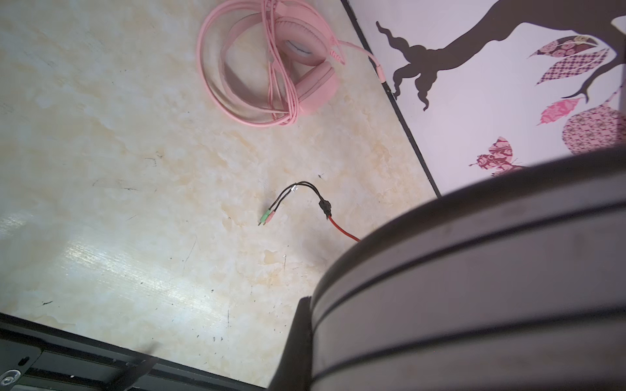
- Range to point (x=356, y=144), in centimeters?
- I'd estimate 54.7 cm.
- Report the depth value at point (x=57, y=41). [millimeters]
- Maybe 259 mm.
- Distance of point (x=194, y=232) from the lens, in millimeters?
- Depth: 366 mm.
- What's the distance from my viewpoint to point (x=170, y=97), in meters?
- Maybe 0.325 m.
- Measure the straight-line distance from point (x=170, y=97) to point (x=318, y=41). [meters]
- Looks like 0.239 m.
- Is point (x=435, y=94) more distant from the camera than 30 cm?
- yes
